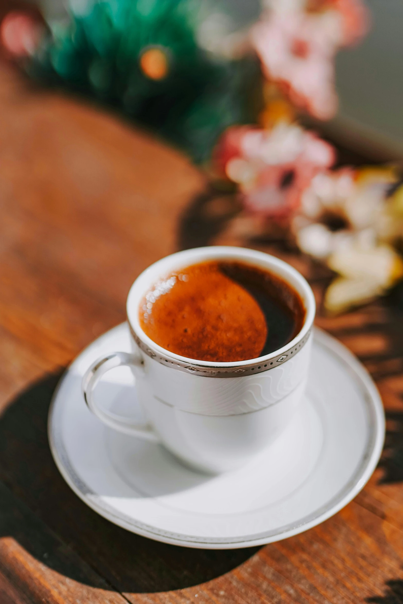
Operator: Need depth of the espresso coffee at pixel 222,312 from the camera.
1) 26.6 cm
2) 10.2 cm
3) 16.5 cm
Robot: 1
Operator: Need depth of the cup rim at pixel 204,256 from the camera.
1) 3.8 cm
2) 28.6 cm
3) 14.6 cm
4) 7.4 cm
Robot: 2
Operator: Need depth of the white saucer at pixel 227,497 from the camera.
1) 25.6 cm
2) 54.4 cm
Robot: 1
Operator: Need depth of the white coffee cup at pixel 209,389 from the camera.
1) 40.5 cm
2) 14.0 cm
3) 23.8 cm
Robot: 3
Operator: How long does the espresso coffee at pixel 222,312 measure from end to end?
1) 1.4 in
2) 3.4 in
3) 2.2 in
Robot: 3
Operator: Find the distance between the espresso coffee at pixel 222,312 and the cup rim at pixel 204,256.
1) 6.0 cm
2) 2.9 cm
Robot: 2
